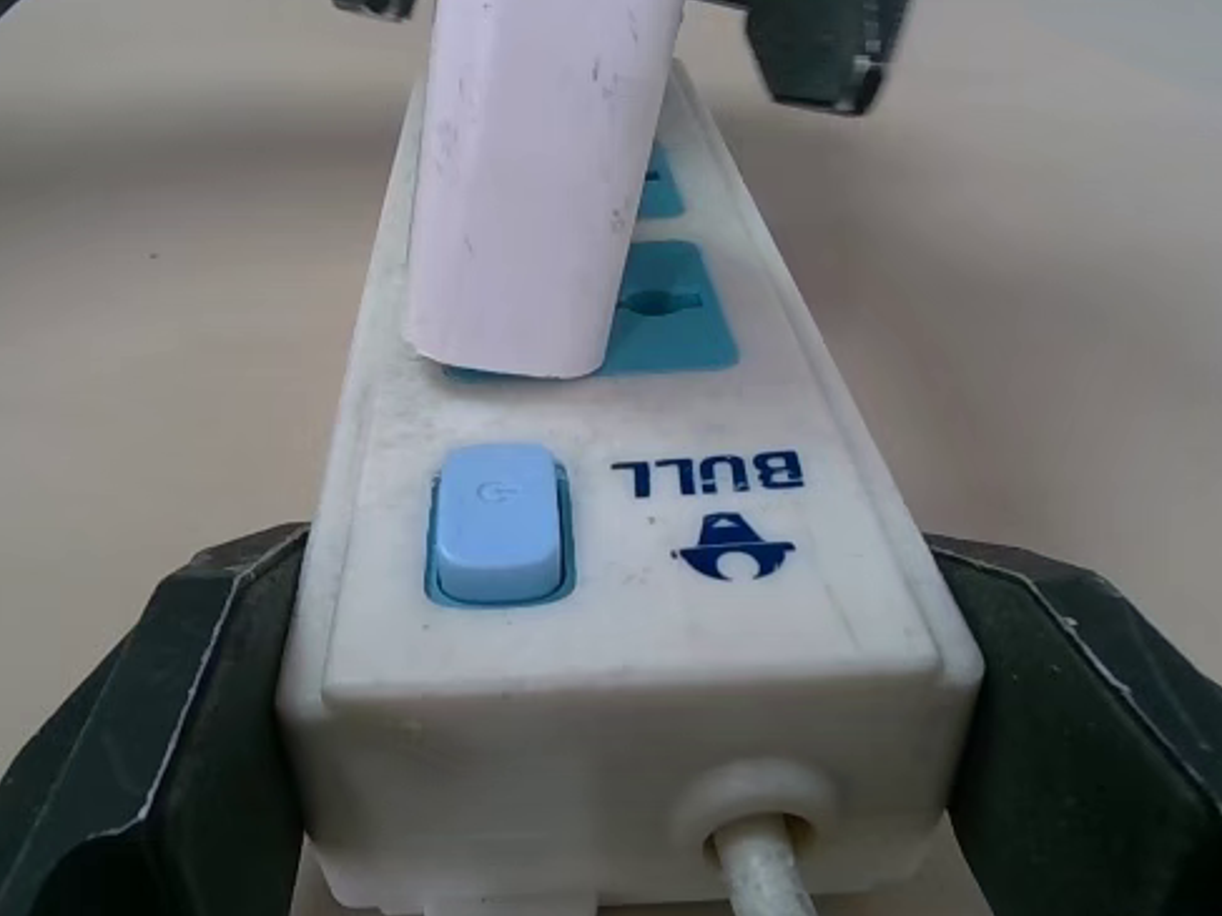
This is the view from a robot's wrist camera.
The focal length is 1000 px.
If you convert top-origin pixel y to y-up coordinates using y' = height - y, which has the smaller y', the pale blue switch or the power strip?
Answer: the power strip
Using screen coordinates where y increases downward, is the dy needed to move a cursor from the power strip to the pale blue switch negative or positive?
Answer: negative
Cropping steadily from the right border, which object starts losing pixels first: the power strip or the blue printed logo?
Answer: the blue printed logo
After the pale blue switch and the blue printed logo trade places, the pale blue switch ends up on which side of where it started in the image, left or right?
Answer: right
